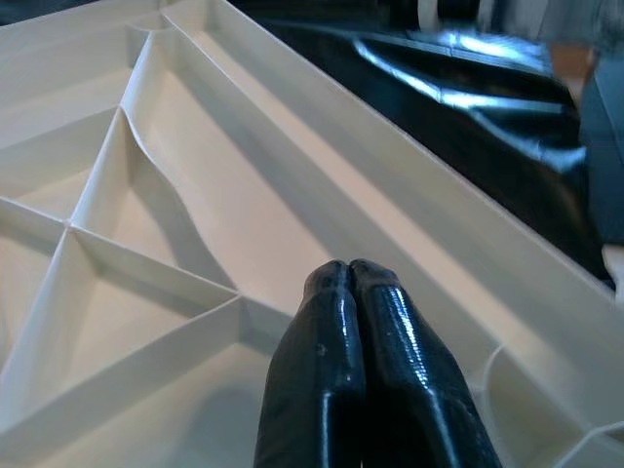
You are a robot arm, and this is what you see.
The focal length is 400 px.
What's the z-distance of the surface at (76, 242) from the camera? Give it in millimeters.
about 122 millimetres
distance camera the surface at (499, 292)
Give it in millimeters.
about 115 millimetres
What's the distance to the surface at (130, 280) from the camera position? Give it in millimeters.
about 127 millimetres
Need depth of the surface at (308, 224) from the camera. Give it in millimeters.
about 139 millimetres
